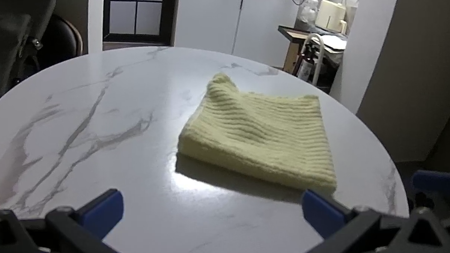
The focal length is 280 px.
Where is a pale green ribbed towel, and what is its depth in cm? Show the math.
Pixel: (274, 139)
Edges: (192, 115), (329, 147)
Apparent span = √((329 - 192)² + (147 - 115)²) = 141 px
Actual span ≈ 16.9 cm
Distance = focal length × actual span / apparent span = 280 × 16.9 / 141 = 33.6 cm
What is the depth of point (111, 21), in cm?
248.6
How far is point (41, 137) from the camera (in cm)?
27.4
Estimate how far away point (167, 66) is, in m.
0.485
